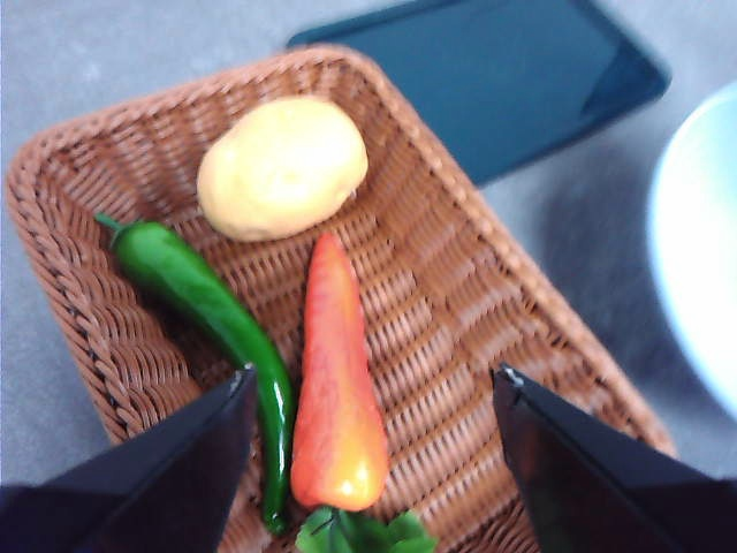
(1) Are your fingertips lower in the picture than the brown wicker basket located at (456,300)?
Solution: yes
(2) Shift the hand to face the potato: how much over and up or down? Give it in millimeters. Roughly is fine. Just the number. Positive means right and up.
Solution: -42, 35
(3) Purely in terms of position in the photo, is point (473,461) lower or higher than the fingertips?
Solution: lower
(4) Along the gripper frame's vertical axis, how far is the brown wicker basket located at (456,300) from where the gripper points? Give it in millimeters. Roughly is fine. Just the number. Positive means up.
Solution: -39
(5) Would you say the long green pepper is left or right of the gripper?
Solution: left
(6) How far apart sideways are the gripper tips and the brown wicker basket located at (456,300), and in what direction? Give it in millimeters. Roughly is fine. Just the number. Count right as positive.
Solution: 43
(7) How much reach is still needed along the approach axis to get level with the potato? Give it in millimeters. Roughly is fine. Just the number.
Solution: 143
